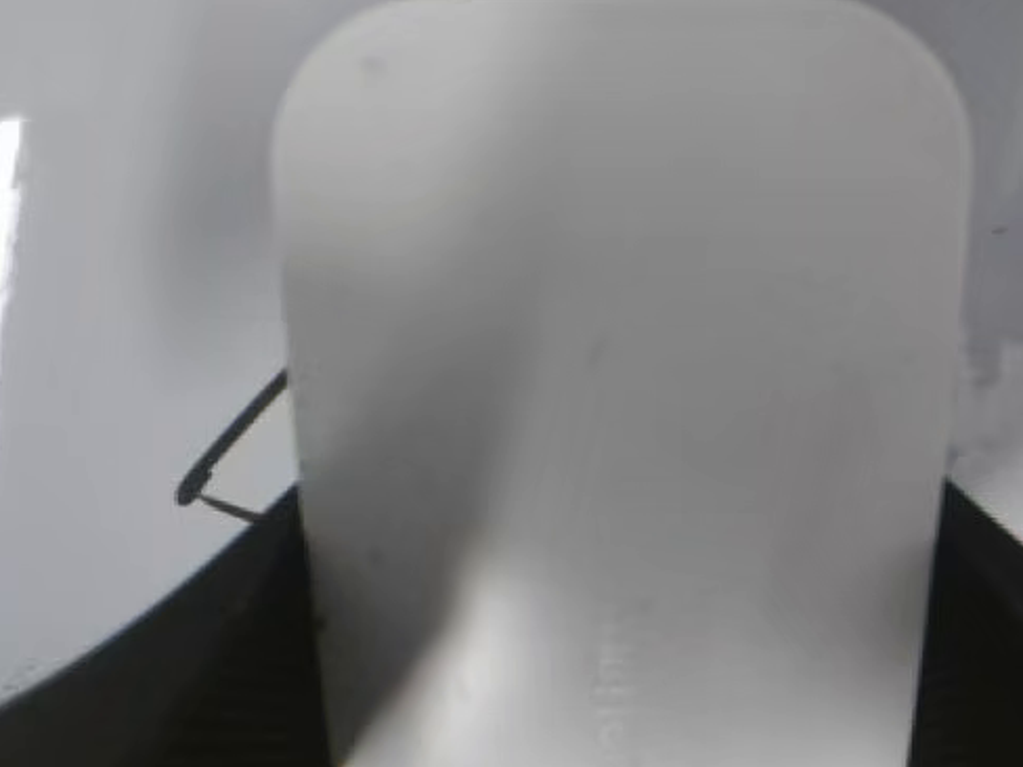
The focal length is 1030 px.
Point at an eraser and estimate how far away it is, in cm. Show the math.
Location: (625, 378)
Opposite edges: (296, 426), (948, 426)
Size in the image = 948 − 296 = 652 px
Physical size ≈ 6.1 cm
Distance from the camera = focal length × physical size ÷ size in the image = 1030 × 6.1 ÷ 652 = 9.6 cm
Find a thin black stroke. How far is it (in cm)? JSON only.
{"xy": [221, 449], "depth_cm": 16.9}
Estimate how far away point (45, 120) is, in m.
0.153
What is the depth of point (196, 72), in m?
0.147
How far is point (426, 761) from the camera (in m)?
0.106
